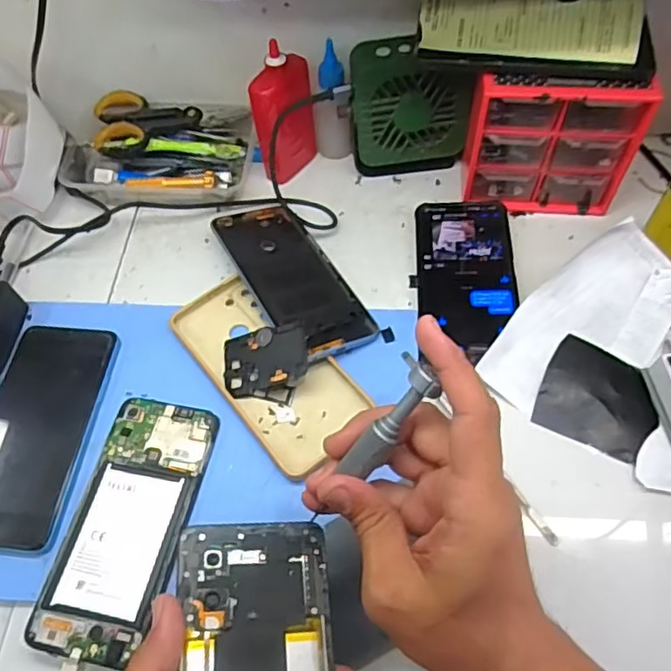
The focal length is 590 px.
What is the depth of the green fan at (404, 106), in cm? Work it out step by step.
Edge pixels: (412, 35), (412, 172)
Real size ≈ 12.0 cm
Apparent size = 172 - 35 = 137 px
Depth = focal length × real size / apparent size = 590 × 12.0 / 137 = 51.7 cm
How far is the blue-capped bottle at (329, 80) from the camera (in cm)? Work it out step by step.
Edge pixels: (328, 38), (334, 159)
Real size ≈ 10.7 cm
Apparent size = √((334 - 328)² + (159 - 38)²) = 121 px
Depth = focal length × real size / apparent size = 590 × 10.7 / 121 = 52.2 cm
